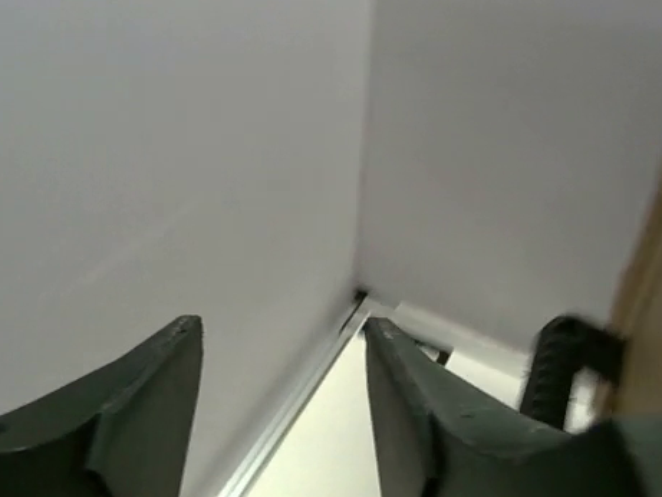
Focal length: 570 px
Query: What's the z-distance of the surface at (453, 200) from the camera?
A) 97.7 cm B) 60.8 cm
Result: B)
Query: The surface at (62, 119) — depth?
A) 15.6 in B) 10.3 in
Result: B)
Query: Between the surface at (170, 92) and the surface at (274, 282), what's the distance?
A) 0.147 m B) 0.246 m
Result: B)
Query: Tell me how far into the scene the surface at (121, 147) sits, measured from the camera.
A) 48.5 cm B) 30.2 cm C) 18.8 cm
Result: B)
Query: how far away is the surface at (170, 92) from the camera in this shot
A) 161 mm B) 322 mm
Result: B)
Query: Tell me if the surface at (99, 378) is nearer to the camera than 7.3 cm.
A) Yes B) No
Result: B)
